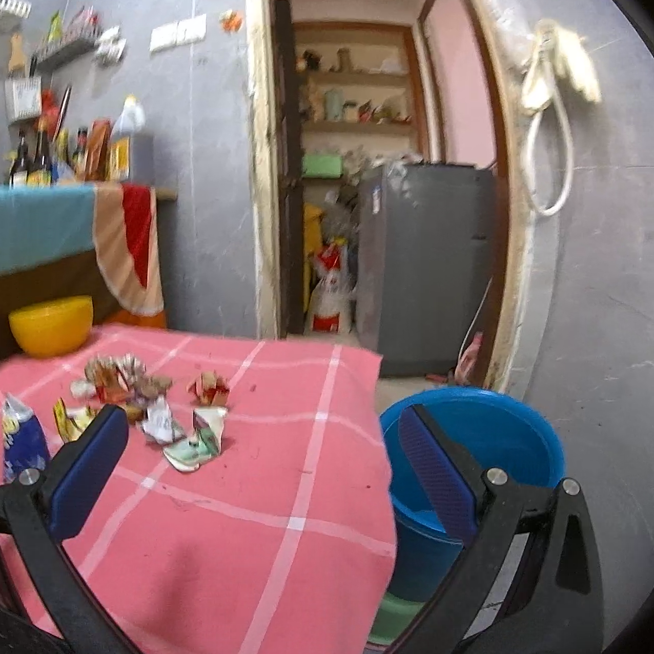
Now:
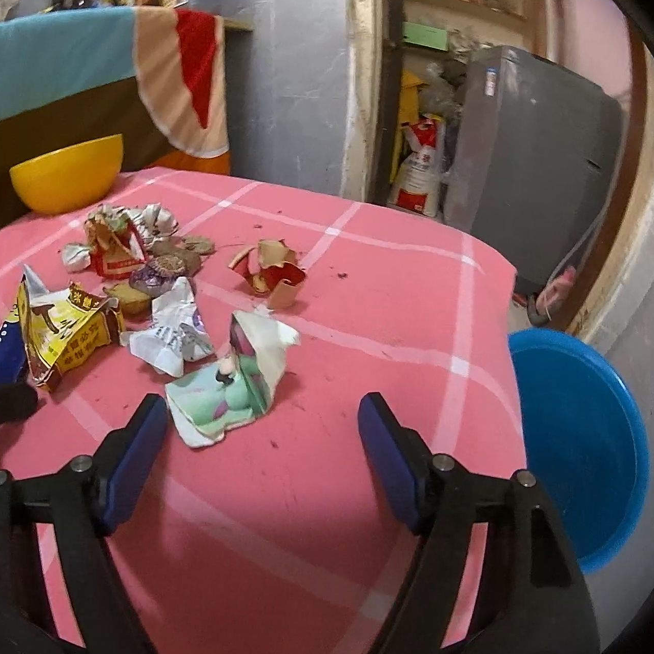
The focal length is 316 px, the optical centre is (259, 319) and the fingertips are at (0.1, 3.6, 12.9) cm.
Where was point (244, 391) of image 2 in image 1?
[205, 447]
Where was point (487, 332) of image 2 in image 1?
[343, 396]
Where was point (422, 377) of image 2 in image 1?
[299, 425]
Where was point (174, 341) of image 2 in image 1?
[166, 424]
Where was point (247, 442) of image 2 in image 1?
[211, 467]
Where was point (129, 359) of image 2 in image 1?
[139, 439]
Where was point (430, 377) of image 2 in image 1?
[304, 424]
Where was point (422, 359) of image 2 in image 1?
[299, 417]
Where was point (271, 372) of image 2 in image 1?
[218, 432]
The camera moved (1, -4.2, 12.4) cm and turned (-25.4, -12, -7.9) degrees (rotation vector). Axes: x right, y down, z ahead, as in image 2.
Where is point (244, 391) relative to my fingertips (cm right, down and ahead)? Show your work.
Match in image 1: (205, 447)
Lens distortion: too large to triangulate
Depth ≈ 12.4 cm
Right of the camera = (x − centre x) × depth / focal length = (244 − 259) × 12.4 / 316 = -0.6 cm
Down from the camera = (y − centre y) × depth / focal length = (391 − 319) × 12.4 / 316 = 2.8 cm
From the fingertips = (right, down, depth) − fingertips = (-0.6, 2.8, 12.4) − (0.1, 3.6, 12.9) = (-0.7, -0.8, -0.5) cm
If I closed now, would that point be between the fingertips? yes
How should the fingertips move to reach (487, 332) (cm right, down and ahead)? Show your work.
Match in image 1: (343, 396)
Lens distortion: too large to triangulate
Depth ≈ 13.6 cm
Right of the camera ≈ 12.1 cm
Down from the camera ≈ 0.7 cm
From the fingertips = (right, down, depth) − fingertips = (12.1, 0.7, 13.6) − (0.1, 3.6, 12.9) = (12.0, -2.9, 0.7) cm
If I closed now, would that point be between the fingertips? no
